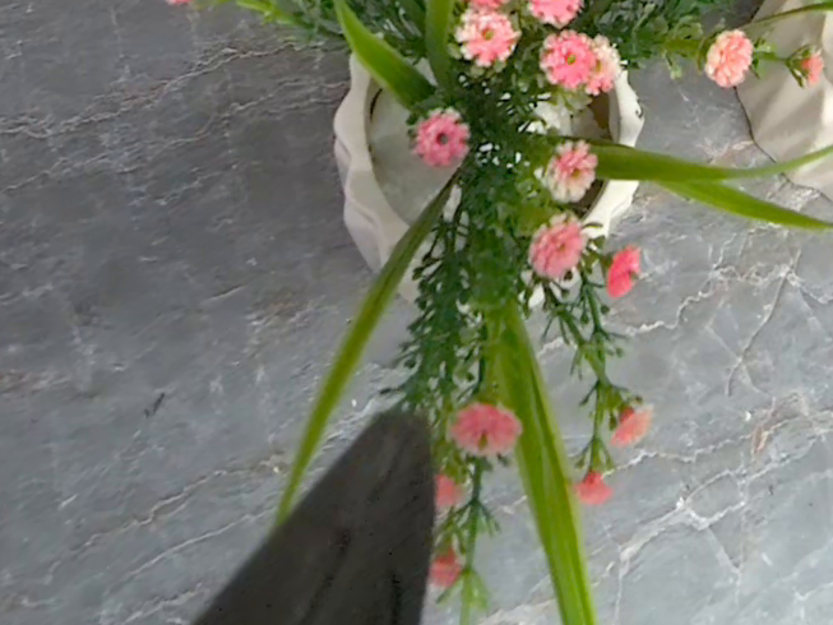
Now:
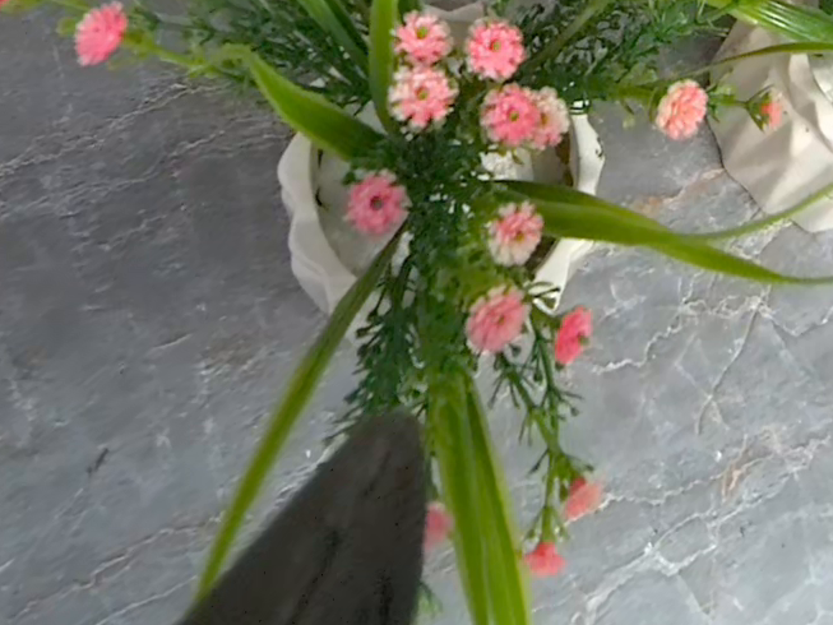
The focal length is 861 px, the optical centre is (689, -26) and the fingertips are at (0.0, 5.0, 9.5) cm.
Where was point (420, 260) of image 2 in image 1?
[473, 204]
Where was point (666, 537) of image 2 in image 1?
[697, 493]
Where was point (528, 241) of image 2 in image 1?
[584, 179]
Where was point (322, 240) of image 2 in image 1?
[376, 190]
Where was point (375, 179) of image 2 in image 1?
[441, 116]
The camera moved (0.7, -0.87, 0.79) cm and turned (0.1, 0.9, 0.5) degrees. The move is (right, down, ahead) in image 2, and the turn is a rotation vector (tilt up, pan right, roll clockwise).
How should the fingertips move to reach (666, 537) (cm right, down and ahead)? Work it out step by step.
In image 1: (697, 493)
Lens distortion: small
Corrected for the turn = (697, 493) rotated by (-0.1, -0.9, -0.5) degrees = (688, 495)
Parallax in y = 495 - 537 = -42 px
Pixels from centre = 495 - (-26) = 521 px
Depth = (focal length * move down - pixels from centre * move ahead) / parallax = (861 * (-0.87) - 521 * 0.79) / (-42) = (-749.07 - 411.59) / (-42) = -1160.66 / (-42) = 27.6 cm
Right of the camera: about -0.8 cm
Down from the camera: about 16.9 cm
Offset = (right, down, depth) - fingertips = (-0.8, 16.9, 27.6) - (0.0, 5.0, 9.5) = (-0.8, 11.9, 18.1) cm
Between the fingers? no
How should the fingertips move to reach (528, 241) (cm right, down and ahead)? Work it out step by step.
In image 1: (584, 179)
Lens distortion: small
Corrected for the turn = (584, 179) rotated by (-0.1, -0.9, -0.5) degrees = (572, 182)
Parallax in y = 182 - 241 = -59 px
Pixels from centre = 182 - (-26) = 208 px
Depth = (focal length * move down - pixels from centre * move ahead) / parallax = (861 * (-0.87) - 208 * 0.79) / (-59) = (-749.07 - 164.32) / (-59) = -913.39 / (-59) = 15.5 cm
Right of the camera: about -2.9 cm
Down from the camera: about 4.5 cm
Offset = (right, down, depth) - fingertips = (-2.9, 4.5, 15.5) - (0.0, 5.0, 9.5) = (-2.9, -0.5, 6.0) cm
Between the fingers? no
